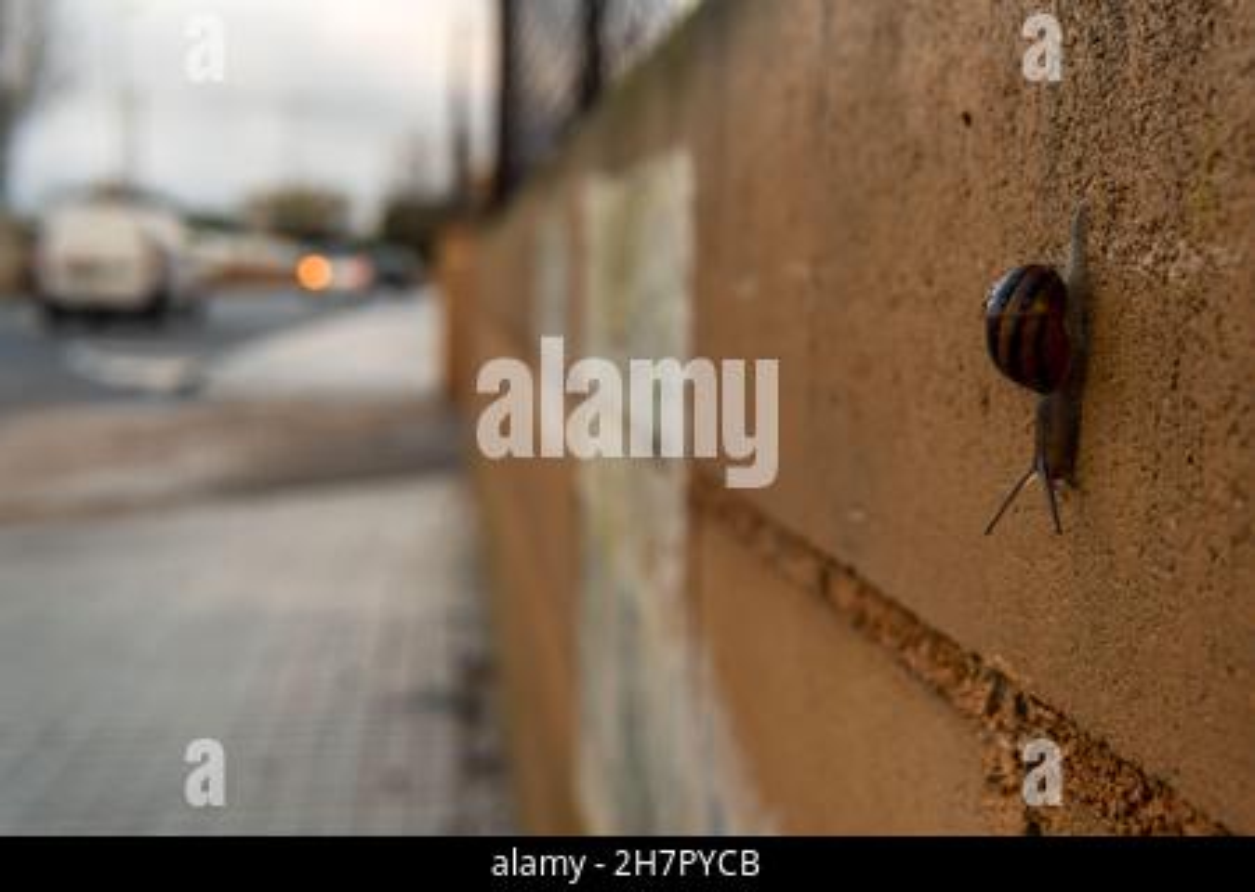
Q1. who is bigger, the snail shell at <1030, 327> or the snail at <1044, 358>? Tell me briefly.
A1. I'd go with the snail.

